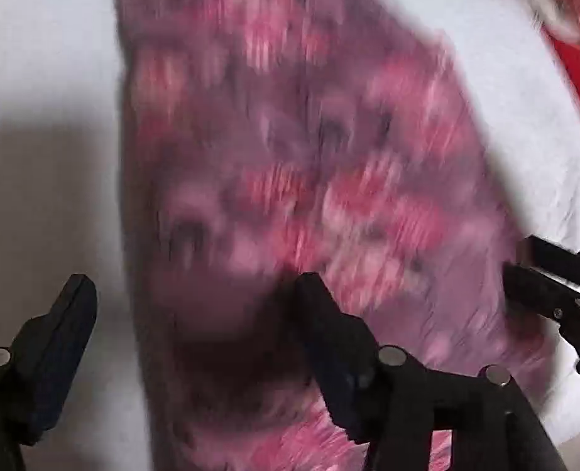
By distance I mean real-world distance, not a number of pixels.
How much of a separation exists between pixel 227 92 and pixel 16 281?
0.093m

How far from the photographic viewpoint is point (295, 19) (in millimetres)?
144

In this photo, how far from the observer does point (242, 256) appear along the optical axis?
4.32 inches

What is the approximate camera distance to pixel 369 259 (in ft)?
0.417

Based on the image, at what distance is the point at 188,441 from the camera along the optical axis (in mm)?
99

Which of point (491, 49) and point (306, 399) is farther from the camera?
point (491, 49)

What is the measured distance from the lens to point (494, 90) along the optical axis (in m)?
0.241

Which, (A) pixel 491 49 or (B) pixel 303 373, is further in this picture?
(A) pixel 491 49

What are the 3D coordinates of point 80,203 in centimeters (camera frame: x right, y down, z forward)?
(-6.5, -0.9, 10.9)

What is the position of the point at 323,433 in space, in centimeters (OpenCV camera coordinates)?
(1.4, 6.2, 11.2)

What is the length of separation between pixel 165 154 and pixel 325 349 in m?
0.073

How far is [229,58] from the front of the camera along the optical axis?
12.7 cm

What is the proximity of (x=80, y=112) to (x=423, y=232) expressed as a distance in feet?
0.431

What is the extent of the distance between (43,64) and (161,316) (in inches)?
4.14

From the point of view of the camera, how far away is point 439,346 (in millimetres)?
135

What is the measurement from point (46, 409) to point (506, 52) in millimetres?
378

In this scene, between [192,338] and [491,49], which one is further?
[491,49]

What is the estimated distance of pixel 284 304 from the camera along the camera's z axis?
11.2cm

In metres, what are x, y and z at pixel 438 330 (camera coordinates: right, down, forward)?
(0.057, 0.036, 0.136)

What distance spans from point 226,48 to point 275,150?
4.5cm

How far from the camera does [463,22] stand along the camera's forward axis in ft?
0.867
